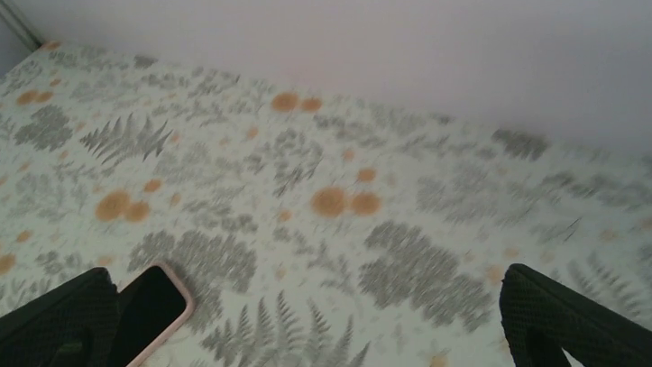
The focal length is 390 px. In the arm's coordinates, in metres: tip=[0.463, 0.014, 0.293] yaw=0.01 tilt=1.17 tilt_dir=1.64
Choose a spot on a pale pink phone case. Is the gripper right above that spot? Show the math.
Pale pink phone case: at (162, 265)
Spot straight below the gripper: below the image
Gap right in the image ~ -0.206 m
Gap up in the image ~ 0.145 m
Image right, in the arm's axes = (cos(yaw), sin(yaw)) = (cos(0.01), sin(0.01)) = (1.000, 0.010)
Image up, in the arm's axes = (-sin(yaw), cos(yaw)) = (-0.010, 1.000)
Move = gap right * image right + gap up * image up = -0.206 * (1.000, 0.010) + 0.145 * (-0.010, 1.000) = (-0.207, 0.143) m
New position = tip + move = (0.463, 0.014) + (-0.207, 0.143) = (0.256, 0.157) m
Distance to move = sqrt((-0.207)**2 + 0.143**2) = 0.252 m
Lined up (within 0.02 m)? 0.252 >= 0.02, so no
